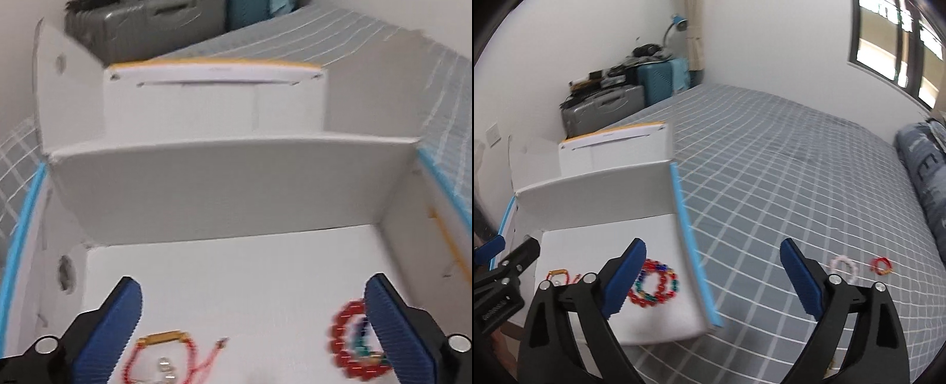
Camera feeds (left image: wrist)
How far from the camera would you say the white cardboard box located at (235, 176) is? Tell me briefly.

That's 10.4 inches.

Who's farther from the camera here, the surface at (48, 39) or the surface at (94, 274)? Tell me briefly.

The more distant is the surface at (94, 274).

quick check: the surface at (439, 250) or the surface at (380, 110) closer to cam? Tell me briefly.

Looks like the surface at (439, 250).

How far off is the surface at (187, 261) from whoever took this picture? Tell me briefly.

It's 11.8 inches away.

